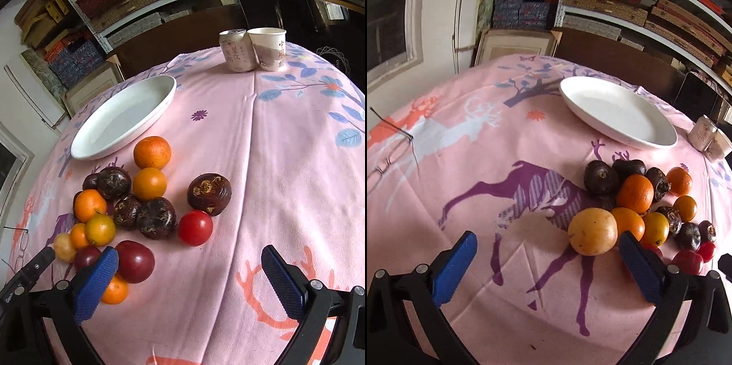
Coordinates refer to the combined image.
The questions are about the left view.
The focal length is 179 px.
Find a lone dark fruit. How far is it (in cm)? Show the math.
Location: (209, 194)
Opposite edges: (189, 185), (229, 201)
Size in pixels = sqrt((229 - 189)^2 + (201 - 185)^2) = 43 px
True size: about 4.0 cm
Distance = focal length * true size / size in pixels = 179 * 4.0 / 43 = 16.7 cm
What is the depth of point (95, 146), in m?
0.33
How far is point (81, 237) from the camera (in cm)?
17.9
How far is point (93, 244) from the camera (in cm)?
17.4
